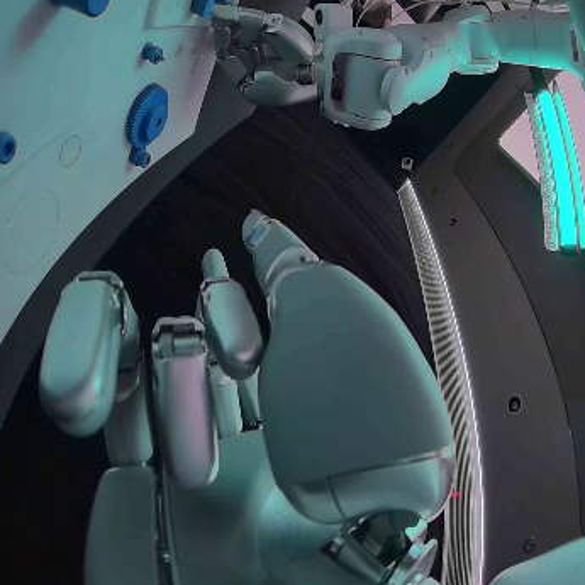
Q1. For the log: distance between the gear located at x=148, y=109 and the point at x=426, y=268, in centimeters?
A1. around 224.2 centimeters

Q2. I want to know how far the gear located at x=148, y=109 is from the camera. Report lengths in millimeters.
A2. around 175 millimeters

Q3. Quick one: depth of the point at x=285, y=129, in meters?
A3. around 1.587 meters

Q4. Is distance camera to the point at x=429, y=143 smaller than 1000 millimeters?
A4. no

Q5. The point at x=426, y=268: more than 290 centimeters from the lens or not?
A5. no

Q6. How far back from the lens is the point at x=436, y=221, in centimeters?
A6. around 205.9 centimeters

